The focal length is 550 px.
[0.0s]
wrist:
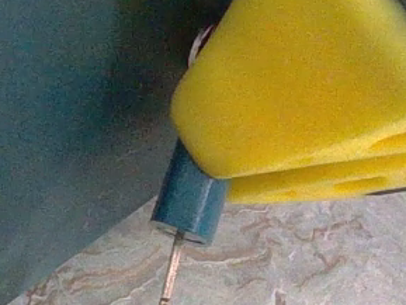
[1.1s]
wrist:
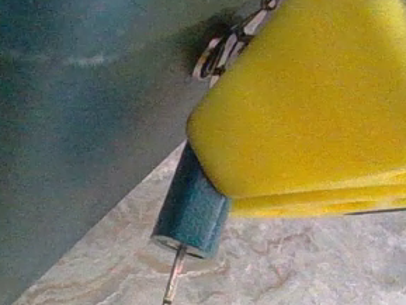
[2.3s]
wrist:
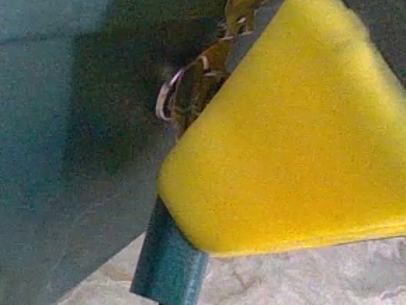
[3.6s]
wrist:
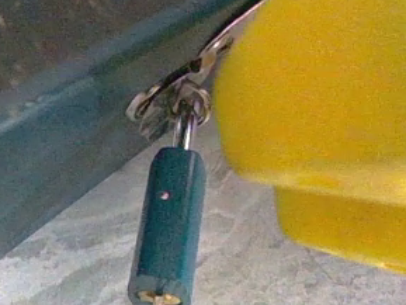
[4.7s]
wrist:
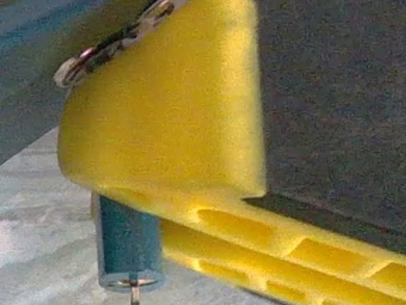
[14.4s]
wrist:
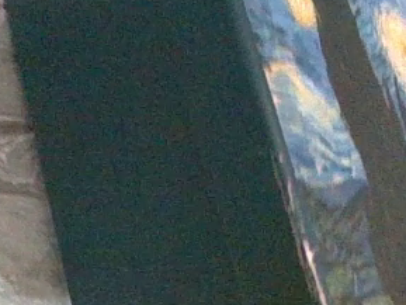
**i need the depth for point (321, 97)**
10.8 centimetres.

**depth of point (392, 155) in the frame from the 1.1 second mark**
7.0 centimetres.

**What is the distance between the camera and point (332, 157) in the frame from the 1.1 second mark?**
7.6 centimetres.

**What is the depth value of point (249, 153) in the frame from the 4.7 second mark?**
6.7 centimetres.

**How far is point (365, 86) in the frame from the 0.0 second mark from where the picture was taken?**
7.1 centimetres.

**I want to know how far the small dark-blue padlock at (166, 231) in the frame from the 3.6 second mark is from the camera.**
9.3 centimetres.

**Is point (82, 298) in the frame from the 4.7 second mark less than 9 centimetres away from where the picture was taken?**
Nope.

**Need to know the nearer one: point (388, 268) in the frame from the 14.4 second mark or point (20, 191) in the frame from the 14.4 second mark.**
Point (388, 268) in the frame from the 14.4 second mark.

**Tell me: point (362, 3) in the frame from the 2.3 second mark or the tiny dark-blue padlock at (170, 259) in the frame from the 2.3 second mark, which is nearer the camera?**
Point (362, 3) in the frame from the 2.3 second mark.

